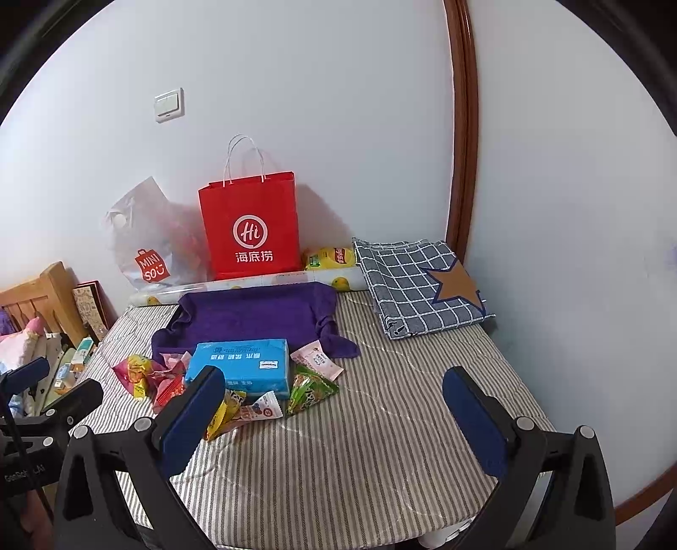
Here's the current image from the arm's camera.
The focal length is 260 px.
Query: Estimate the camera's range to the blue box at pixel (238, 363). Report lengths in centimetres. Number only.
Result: 35.1
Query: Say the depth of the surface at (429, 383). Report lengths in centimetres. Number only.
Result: 38.8
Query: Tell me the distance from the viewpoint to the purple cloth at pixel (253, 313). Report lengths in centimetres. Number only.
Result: 55.5
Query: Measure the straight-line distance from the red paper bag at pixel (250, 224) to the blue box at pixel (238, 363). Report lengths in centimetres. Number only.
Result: 34.7
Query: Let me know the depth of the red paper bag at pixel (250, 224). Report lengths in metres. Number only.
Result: 0.569
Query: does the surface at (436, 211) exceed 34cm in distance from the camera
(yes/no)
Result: Yes.
